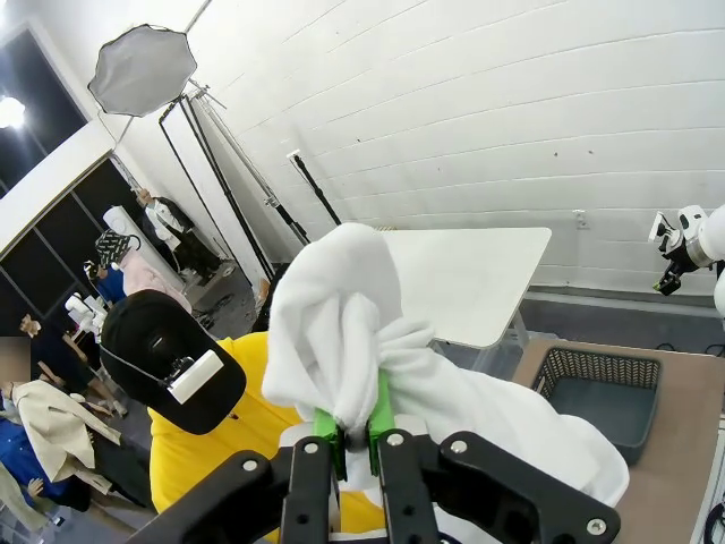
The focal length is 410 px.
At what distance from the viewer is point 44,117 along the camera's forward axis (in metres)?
4.426

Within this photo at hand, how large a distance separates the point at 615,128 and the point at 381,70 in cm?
117.3

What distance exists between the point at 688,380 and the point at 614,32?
123.3cm

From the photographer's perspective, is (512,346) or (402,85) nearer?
(402,85)

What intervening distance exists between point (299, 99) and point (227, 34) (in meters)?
0.702

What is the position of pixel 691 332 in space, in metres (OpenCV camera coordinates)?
(1.677, 0.282, 1.584)

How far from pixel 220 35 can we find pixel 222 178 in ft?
4.016

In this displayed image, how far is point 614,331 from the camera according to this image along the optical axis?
1889 millimetres

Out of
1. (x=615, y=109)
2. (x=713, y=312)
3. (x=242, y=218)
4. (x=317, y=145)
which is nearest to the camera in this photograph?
(x=615, y=109)

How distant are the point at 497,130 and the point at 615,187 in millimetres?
622

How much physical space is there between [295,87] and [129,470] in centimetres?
252.2

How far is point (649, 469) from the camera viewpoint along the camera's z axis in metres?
0.660

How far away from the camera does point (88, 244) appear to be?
5490 mm

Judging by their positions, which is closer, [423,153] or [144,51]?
[144,51]

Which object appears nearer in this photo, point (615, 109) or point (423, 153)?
point (615, 109)

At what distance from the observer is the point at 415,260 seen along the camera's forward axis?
1766mm

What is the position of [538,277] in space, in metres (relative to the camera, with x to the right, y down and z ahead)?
(1.069, 0.000, 2.315)

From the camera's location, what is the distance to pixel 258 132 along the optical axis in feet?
9.549

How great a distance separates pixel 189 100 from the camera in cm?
280.0

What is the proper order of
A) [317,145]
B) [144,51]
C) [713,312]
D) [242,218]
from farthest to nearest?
[242,218], [317,145], [713,312], [144,51]

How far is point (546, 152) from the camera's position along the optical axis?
171.6 cm

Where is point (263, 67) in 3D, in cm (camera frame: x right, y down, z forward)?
(-62.7, -134.6, 235.3)

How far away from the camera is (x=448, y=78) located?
174.7 centimetres
